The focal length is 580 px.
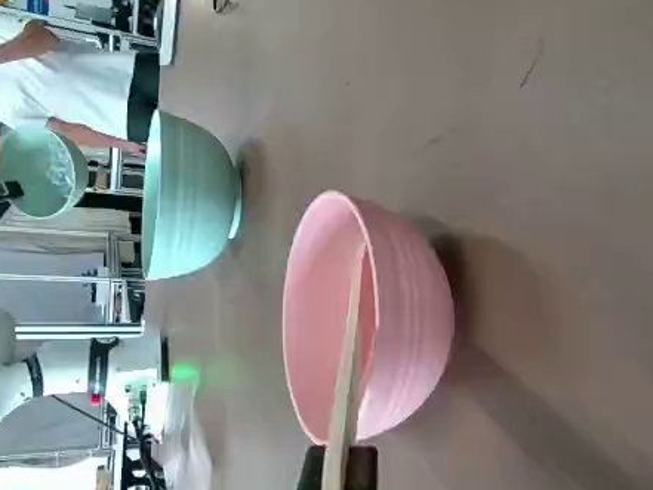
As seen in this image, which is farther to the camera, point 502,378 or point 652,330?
point 502,378

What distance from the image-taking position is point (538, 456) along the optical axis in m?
0.210

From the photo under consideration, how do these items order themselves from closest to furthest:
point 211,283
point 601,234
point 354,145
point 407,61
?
point 601,234, point 407,61, point 354,145, point 211,283

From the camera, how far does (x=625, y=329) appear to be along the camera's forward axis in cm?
17.7

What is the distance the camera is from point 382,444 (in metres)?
0.328

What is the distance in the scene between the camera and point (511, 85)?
24.1 centimetres

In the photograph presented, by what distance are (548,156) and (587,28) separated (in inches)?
1.85

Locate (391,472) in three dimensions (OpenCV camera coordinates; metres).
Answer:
(0.037, 0.129, 0.316)

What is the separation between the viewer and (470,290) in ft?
0.847

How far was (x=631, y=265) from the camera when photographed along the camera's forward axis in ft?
0.582

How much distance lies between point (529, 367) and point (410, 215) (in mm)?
120

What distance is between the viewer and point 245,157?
2.277 feet

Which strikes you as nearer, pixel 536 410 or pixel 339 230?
pixel 536 410

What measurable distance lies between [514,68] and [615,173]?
0.076 m

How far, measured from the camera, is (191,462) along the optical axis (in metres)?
0.908

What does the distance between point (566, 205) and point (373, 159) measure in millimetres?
172

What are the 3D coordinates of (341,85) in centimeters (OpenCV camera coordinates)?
(1.2, -11.6, 42.2)

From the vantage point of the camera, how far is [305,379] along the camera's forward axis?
1.024 ft

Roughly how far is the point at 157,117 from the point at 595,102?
0.574 metres

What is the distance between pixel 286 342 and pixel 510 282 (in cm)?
14.0

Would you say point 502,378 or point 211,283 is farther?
point 211,283

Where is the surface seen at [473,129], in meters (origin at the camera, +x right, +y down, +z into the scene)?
(0.069, -0.054, 0.265)

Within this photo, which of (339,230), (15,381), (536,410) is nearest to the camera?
(536,410)
